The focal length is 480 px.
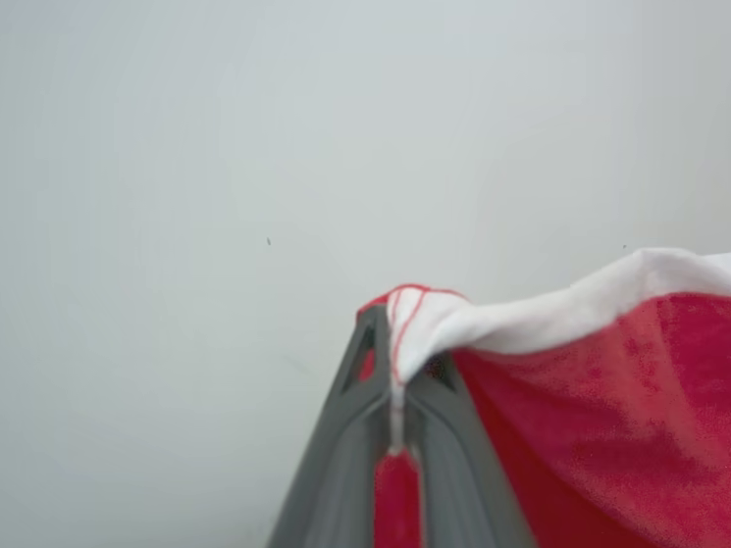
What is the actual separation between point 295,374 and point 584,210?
1.584 ft

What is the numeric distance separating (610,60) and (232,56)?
1.794ft

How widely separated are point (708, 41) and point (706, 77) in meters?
0.058

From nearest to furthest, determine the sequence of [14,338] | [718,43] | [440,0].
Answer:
[14,338], [440,0], [718,43]

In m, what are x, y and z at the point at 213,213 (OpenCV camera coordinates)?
(-0.177, -0.070, 0.563)

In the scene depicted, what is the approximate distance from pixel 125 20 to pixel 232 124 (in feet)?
0.505

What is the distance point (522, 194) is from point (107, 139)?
0.530 m

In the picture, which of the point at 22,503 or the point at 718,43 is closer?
the point at 22,503

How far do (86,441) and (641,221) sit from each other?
824mm

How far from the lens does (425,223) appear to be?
64.2 centimetres

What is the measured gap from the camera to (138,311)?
0.555 metres

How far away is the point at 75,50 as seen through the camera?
501 mm

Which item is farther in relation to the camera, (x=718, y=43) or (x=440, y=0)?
(x=718, y=43)

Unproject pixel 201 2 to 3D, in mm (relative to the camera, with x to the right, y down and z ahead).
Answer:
(-186, -307, 531)

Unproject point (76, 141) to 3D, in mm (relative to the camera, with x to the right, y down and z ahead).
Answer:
(-310, -142, 514)

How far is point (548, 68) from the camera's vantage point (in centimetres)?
66.7

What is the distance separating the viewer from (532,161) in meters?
0.677

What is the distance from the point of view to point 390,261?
0.635 metres

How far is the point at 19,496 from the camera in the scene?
54.6 centimetres

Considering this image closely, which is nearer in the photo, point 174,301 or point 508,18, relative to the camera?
point 174,301

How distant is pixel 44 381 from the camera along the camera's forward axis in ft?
1.762

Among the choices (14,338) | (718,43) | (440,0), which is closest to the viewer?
(14,338)

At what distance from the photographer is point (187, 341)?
0.575m
